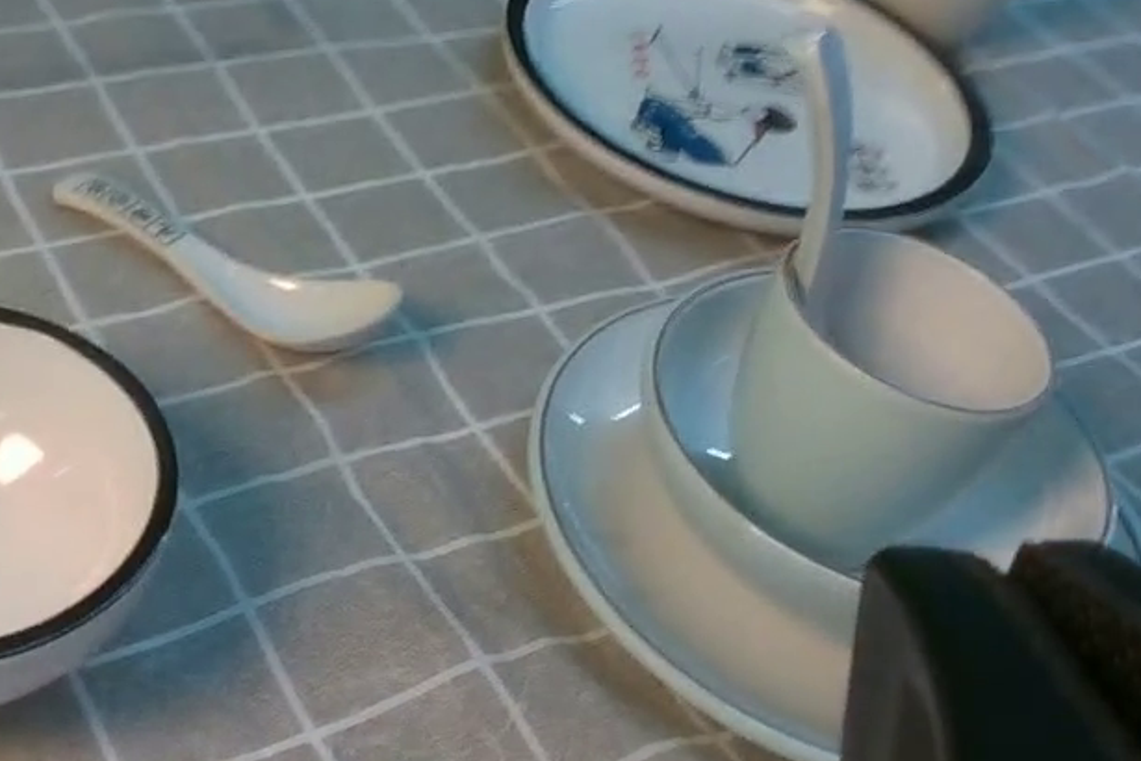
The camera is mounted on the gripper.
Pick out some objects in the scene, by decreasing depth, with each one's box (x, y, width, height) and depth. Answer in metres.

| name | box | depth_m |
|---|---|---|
| white spoon | [52, 174, 351, 177] | 0.512 |
| white bowl | [644, 269, 217, 371] | 0.474 |
| white cup | [718, 228, 334, 344] | 0.417 |
| white spoon | [788, 28, 64, 304] | 0.414 |

